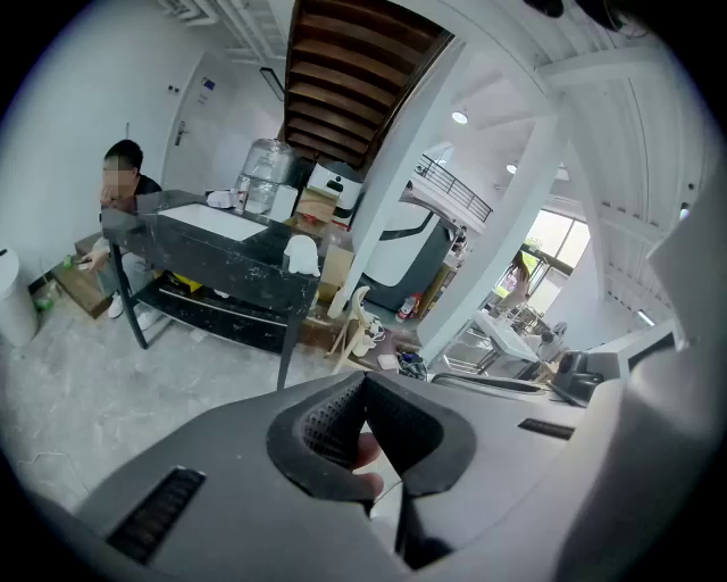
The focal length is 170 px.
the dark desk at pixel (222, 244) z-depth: 0.41 m
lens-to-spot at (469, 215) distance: 5.84 m
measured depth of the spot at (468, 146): 4.60 m
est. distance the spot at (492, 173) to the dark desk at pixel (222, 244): 8.44 m
